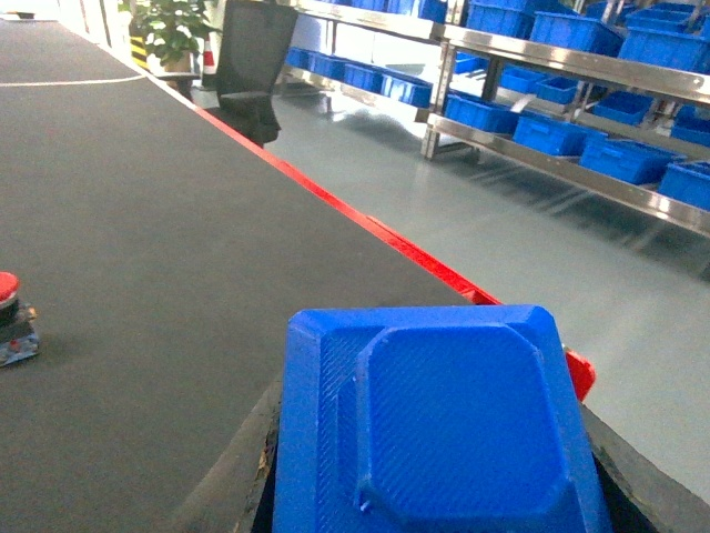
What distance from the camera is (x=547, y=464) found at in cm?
6.2

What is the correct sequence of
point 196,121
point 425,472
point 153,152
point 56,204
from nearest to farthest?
point 425,472 < point 56,204 < point 153,152 < point 196,121

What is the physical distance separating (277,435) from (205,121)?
108.9 cm

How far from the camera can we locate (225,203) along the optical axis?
710 millimetres

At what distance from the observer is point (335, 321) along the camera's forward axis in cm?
7.3

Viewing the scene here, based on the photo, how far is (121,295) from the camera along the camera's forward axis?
48.9 cm

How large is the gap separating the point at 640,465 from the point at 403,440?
0.040 meters

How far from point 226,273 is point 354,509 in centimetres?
51.7

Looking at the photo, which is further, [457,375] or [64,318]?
[64,318]

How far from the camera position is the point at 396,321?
69 mm

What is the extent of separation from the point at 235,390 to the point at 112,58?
4.904 feet

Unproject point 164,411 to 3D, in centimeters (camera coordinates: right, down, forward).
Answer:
(-16.5, 11.0, 37.0)

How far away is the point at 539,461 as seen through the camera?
0.062 meters

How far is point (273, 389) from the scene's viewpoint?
3.02 inches

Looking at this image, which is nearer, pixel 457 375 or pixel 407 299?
pixel 457 375

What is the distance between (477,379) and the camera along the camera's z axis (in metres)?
0.066

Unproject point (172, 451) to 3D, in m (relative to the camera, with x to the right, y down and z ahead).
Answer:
(-0.147, 0.132, 0.341)

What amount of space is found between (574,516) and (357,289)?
1.609 ft

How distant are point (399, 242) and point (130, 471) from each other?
1.458 feet

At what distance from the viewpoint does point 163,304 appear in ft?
1.588

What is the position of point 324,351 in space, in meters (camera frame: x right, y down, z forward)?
(-0.006, 0.011, 0.070)

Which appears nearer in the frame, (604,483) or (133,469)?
(604,483)

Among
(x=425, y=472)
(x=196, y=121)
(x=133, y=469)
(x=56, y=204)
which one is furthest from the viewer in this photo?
(x=196, y=121)
